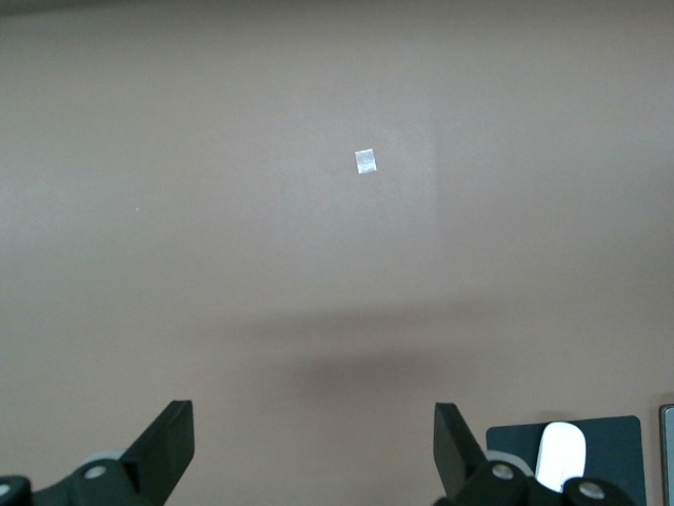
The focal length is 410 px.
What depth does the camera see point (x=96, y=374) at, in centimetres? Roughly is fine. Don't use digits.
Fifty-nine centimetres

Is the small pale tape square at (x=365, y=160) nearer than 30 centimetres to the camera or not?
No

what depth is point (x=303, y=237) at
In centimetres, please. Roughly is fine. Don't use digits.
Fifty-six centimetres

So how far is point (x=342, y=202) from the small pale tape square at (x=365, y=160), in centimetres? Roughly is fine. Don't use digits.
Six centimetres

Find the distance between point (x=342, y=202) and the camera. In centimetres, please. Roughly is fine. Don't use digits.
Fifty-five centimetres

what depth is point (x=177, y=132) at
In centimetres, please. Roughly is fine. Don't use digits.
Fifty-six centimetres

